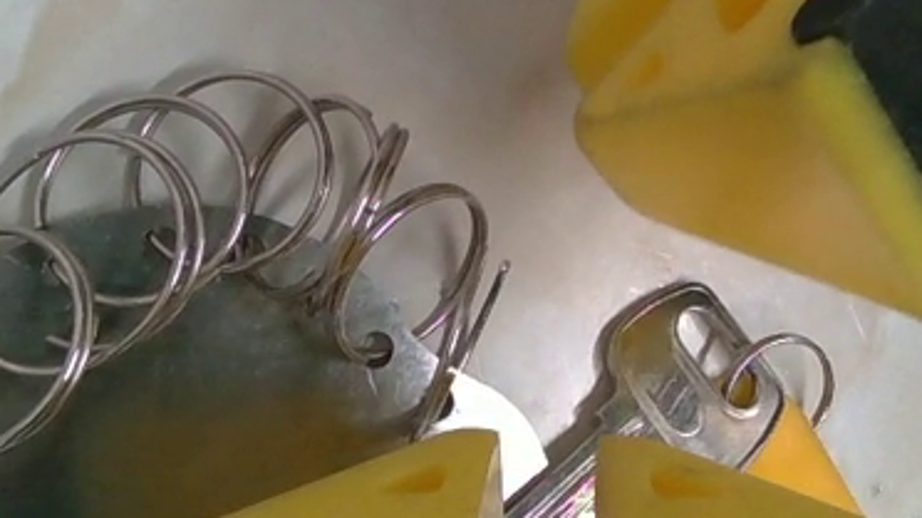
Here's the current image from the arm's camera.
**How far does the arm still need to advance before the fingertips are even with the key at pixel (623,402)?**
About 2.9 centimetres, forward only.

**Tell me the sideways distance I'd have to cover to line up with the key at pixel (623,402).**
Something like 0.9 centimetres right.

